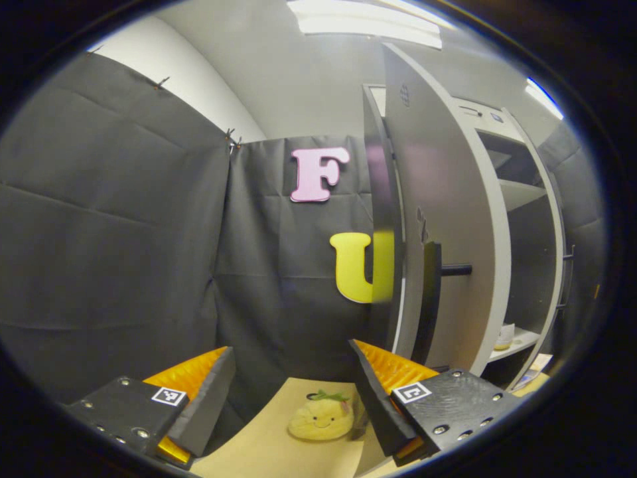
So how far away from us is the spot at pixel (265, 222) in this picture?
Close to 102.5 cm.
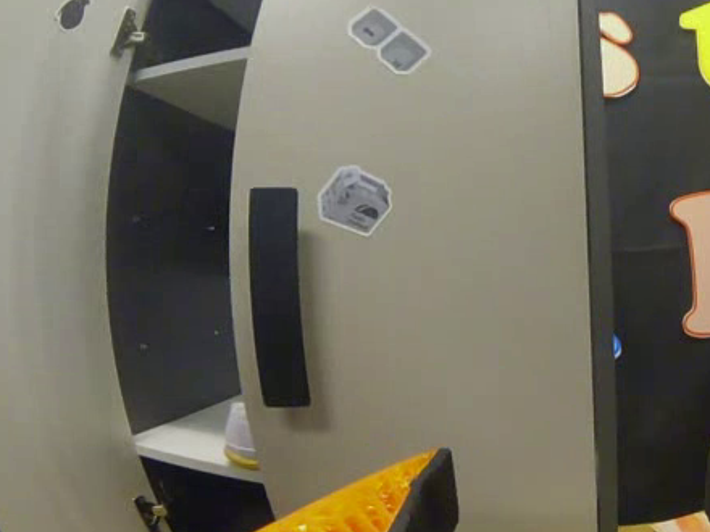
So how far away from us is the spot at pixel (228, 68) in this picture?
Close to 50.7 cm.
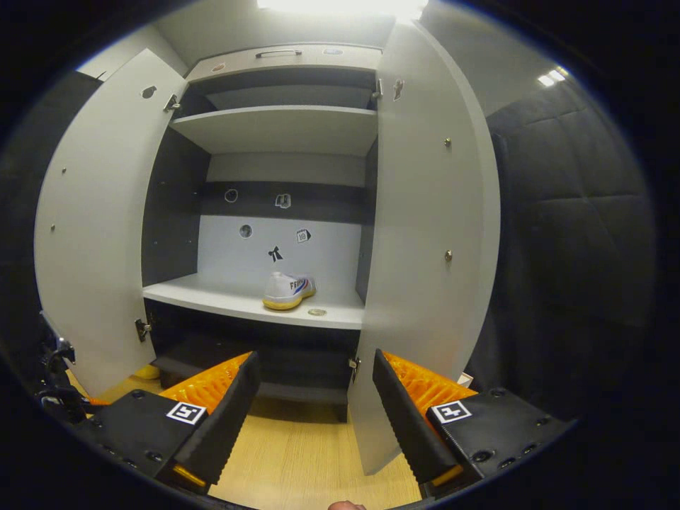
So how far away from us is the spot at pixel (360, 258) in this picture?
Close to 60.9 cm.
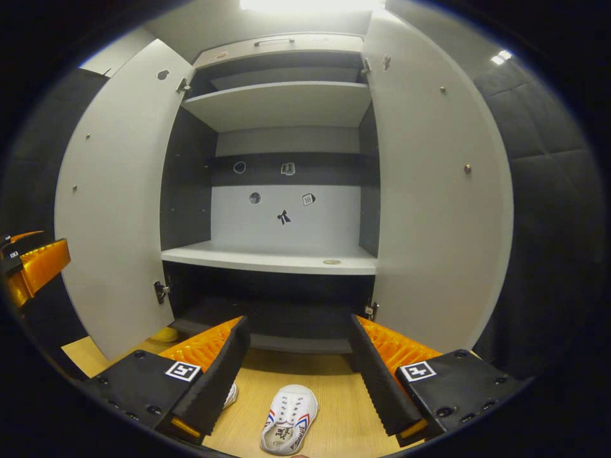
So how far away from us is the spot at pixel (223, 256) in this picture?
Close to 41.1 cm.
